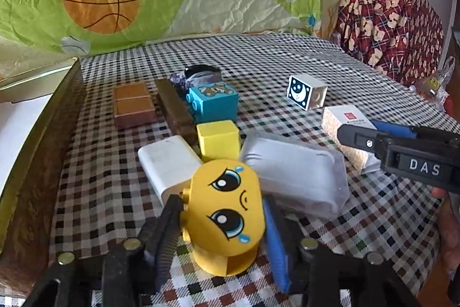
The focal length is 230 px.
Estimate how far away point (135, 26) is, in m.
0.39
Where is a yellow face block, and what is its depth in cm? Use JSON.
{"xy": [223, 215], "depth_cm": 10.5}
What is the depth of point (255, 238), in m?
0.10
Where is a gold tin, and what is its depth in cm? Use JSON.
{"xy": [27, 193], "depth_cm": 9.9}
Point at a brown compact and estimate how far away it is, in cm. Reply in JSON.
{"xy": [133, 103], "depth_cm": 21.7}
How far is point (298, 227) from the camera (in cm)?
8.9
